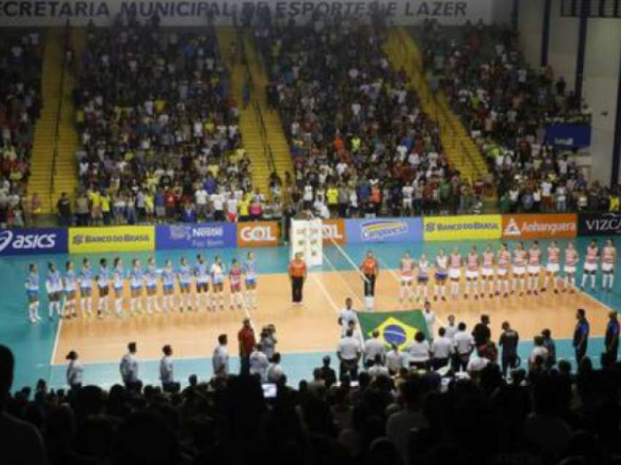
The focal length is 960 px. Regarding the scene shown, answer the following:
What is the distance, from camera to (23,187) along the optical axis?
107 feet

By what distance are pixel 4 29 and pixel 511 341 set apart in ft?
100

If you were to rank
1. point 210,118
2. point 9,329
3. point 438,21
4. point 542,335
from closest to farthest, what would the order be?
point 542,335, point 9,329, point 210,118, point 438,21

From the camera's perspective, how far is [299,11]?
43.6 m

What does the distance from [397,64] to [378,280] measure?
59.4 feet

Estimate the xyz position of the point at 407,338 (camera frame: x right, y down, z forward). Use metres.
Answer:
(1.86, 2.04, 18.34)

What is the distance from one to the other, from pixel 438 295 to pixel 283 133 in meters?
14.9

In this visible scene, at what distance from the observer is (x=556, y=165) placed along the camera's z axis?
3651 cm

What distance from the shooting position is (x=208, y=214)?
31917 mm

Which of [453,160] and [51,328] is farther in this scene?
[453,160]

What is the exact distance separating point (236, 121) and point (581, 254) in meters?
14.3

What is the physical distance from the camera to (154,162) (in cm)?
3431

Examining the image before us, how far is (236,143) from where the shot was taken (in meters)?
35.6

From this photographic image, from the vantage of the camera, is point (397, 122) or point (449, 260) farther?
point (397, 122)

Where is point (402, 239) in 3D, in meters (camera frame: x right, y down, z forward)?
(3.08, 0.22, 31.85)

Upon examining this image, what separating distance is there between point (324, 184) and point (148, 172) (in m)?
6.20

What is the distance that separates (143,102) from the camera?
37126 millimetres

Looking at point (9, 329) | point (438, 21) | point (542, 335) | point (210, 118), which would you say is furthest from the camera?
point (438, 21)

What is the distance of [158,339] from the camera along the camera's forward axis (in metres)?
21.4

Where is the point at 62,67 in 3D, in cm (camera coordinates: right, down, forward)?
(-1024, -682, 3942)

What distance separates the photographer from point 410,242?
1250 inches

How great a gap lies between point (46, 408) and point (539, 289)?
58.2 feet
